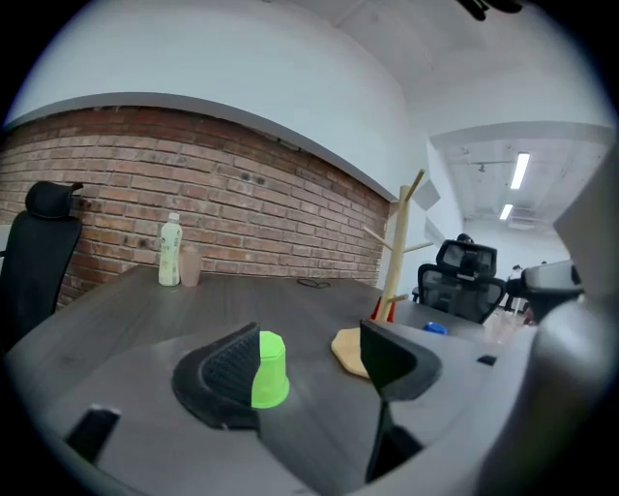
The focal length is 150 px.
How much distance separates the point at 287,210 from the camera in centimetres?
71.6

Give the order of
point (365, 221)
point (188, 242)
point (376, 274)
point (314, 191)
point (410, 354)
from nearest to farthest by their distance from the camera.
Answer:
point (410, 354)
point (188, 242)
point (314, 191)
point (365, 221)
point (376, 274)

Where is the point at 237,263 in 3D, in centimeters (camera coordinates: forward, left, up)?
(61.7, 33.5, -6.4)

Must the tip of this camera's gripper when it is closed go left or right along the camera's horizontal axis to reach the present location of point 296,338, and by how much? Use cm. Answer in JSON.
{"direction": "left", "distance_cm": 3.9}

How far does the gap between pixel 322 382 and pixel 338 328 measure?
0.568 ft

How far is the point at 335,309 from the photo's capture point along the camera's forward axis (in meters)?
0.462

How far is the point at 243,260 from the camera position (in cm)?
63.0

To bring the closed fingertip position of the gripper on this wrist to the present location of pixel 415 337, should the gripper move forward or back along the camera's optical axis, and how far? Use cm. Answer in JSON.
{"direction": "back", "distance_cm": 5.6}

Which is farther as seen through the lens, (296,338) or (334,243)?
(334,243)

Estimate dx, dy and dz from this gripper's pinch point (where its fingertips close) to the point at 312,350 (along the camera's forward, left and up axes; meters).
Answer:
(0.140, 0.005, -0.143)

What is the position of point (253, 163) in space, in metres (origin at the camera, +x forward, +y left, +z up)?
(0.597, 0.268, 0.400)

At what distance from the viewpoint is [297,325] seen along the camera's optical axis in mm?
333

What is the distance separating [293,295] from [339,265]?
0.500 m

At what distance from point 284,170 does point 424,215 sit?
53.25 inches

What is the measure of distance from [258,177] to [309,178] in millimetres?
281

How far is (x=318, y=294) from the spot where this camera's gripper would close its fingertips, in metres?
0.502

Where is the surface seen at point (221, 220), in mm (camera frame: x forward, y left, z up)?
(561, 387, 122)

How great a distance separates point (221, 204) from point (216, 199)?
0.116ft

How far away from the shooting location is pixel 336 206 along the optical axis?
0.875 metres

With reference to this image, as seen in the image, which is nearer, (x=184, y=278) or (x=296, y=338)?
(x=296, y=338)

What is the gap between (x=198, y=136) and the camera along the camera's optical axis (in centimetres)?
44.6

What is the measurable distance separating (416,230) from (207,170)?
1514 millimetres

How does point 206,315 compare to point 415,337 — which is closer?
point 415,337

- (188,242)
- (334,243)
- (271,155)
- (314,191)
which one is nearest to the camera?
(188,242)

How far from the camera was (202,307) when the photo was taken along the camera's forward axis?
29.9cm

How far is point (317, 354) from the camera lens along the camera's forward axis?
239mm

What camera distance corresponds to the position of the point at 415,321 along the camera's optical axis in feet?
1.391
